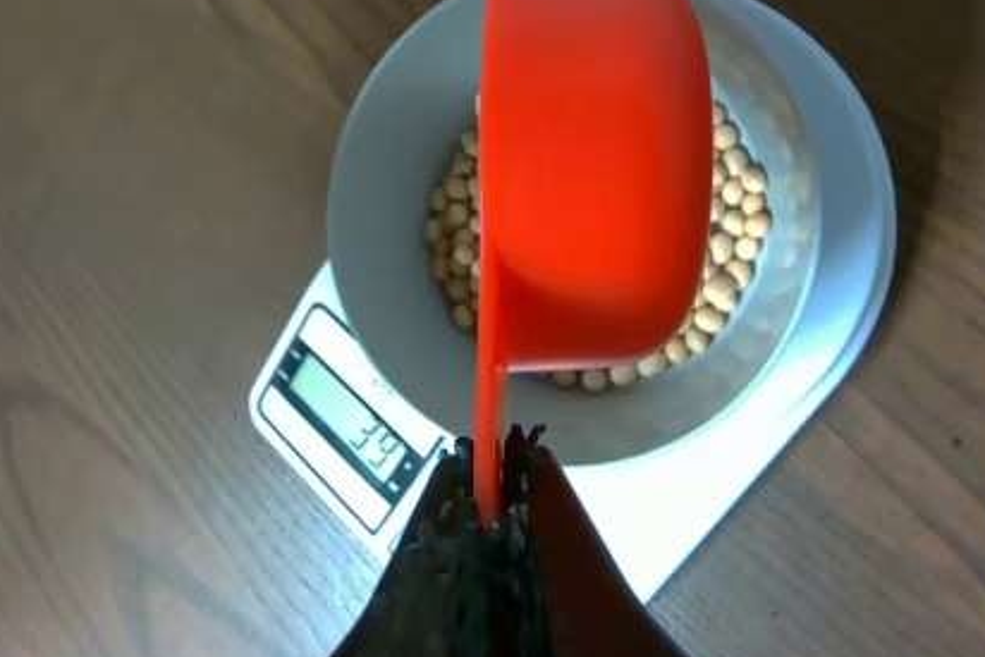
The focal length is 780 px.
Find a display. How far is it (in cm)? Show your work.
Pixel: (362, 431)
Opposite edges: (297, 371), (395, 469)
Size in pixels = sqrt((395 - 297)**2 + (469 - 371)**2) = 139 px
Physical size ~ 5.1 cm
Depth = focal length * physical size / size in pixels = 780 * 5.1 / 139 = 28.6 cm
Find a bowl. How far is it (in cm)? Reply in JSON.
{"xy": [414, 108], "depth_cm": 21.4}
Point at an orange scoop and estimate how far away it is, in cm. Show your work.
Pixel: (594, 63)
Opposite edges: (482, 239), (707, 242)
Size in pixels = sqrt((707 - 482)**2 + (242 - 239)**2) = 225 px
Physical size ~ 2.8 cm
Depth = focal length * physical size / size in pixels = 780 * 2.8 / 225 = 9.7 cm
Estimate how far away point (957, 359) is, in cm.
22.0
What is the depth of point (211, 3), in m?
0.332
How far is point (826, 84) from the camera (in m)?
0.199
